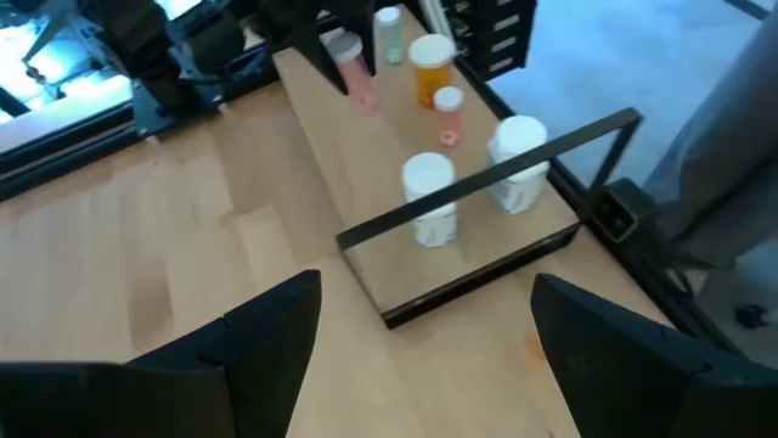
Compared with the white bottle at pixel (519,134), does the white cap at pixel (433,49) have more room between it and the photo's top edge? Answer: no
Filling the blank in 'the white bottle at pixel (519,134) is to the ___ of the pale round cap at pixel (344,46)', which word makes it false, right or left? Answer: left
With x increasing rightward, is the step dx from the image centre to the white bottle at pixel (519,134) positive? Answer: yes
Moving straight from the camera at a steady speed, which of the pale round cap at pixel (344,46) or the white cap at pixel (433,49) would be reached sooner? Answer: the pale round cap
